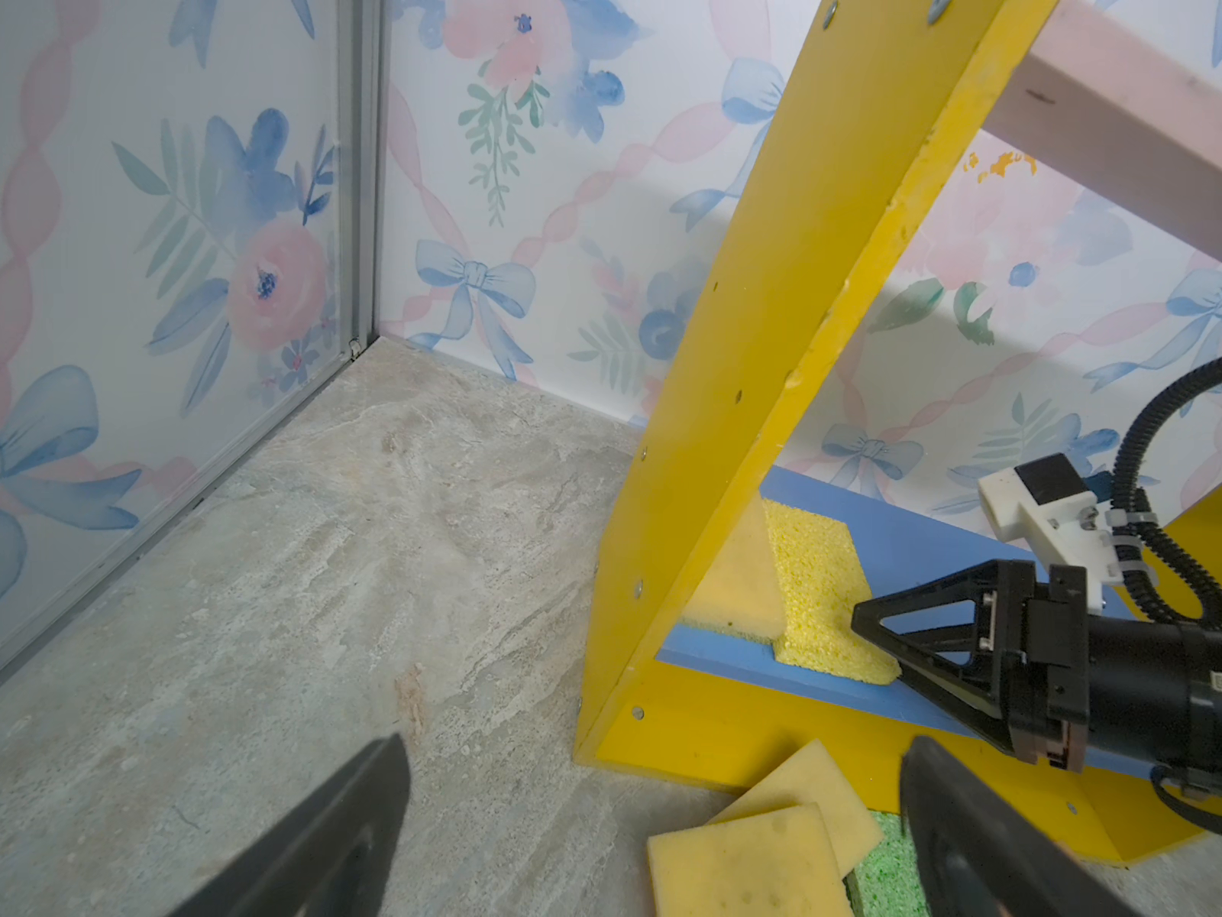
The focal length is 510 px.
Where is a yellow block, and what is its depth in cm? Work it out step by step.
Location: (758, 864)
Endpoints: (653, 886), (834, 860)
Apparent size = sqrt((834 - 653)^2 + (886 - 860)^2) = 183 px
Physical size: about 11.5 cm
Distance = focal length * physical size / apparent size = 510 * 11.5 / 183 = 32.0 cm
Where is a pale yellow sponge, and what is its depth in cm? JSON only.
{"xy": [819, 571], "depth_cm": 34.4}
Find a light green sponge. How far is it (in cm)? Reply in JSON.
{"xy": [880, 870], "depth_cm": 36.5}
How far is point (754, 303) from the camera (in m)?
0.241
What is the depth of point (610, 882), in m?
0.317
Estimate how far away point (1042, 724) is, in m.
0.223
